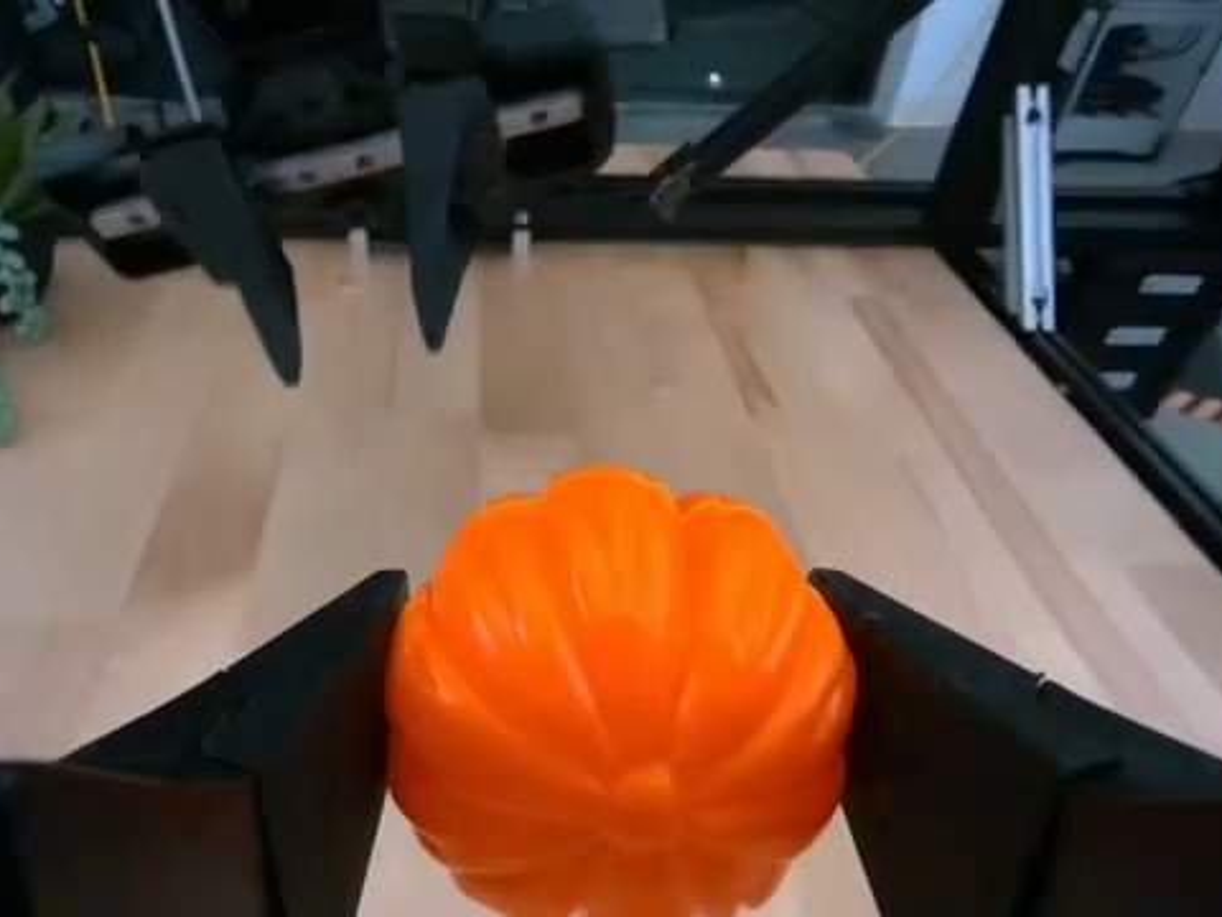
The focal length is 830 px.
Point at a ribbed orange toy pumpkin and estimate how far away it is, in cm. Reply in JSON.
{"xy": [619, 691], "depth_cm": 7.4}
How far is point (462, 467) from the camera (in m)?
0.386
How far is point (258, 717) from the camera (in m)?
0.066
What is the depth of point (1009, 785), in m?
0.064
